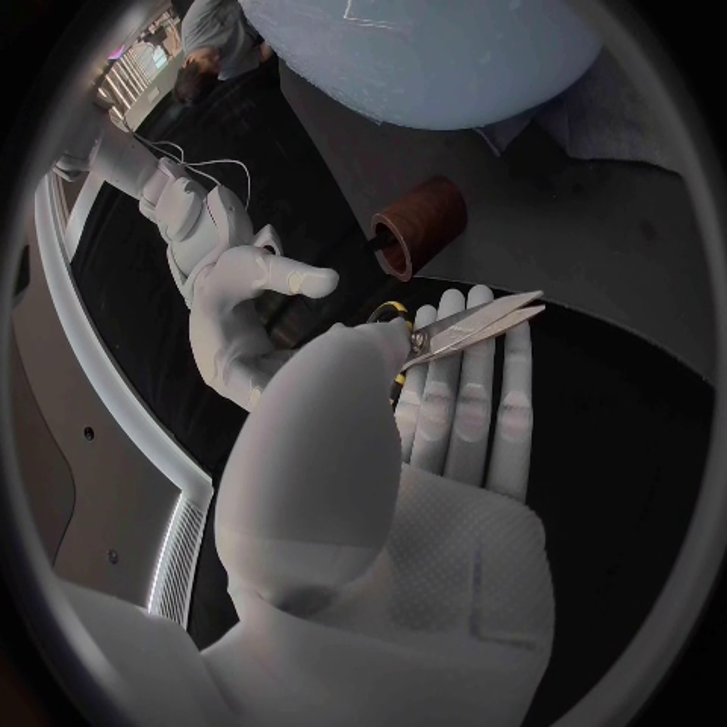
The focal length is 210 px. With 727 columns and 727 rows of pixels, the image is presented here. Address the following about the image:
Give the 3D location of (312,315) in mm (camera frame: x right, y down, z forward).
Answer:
(-278, -205, 1057)

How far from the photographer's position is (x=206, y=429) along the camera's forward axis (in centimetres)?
99.2

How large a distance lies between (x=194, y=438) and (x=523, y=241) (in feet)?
5.006

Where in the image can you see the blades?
[488, 318]

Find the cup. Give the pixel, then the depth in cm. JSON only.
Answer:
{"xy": [415, 226], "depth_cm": 20.2}

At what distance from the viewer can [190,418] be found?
929 millimetres

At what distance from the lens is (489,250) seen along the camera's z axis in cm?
20.9

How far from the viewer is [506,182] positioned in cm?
13.9

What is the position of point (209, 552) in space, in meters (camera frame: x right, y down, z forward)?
(-0.855, 0.829, 0.752)

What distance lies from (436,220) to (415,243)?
39 mm

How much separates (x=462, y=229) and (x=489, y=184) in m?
0.071

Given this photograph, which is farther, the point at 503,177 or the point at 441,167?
the point at 441,167

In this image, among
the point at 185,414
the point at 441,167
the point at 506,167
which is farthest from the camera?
the point at 185,414

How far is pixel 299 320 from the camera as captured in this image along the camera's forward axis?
40.91 inches

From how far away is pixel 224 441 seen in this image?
1064 mm

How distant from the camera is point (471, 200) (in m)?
0.193

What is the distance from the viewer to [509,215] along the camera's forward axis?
0.159m

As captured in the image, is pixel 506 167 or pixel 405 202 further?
pixel 405 202

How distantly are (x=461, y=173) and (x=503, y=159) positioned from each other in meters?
0.061
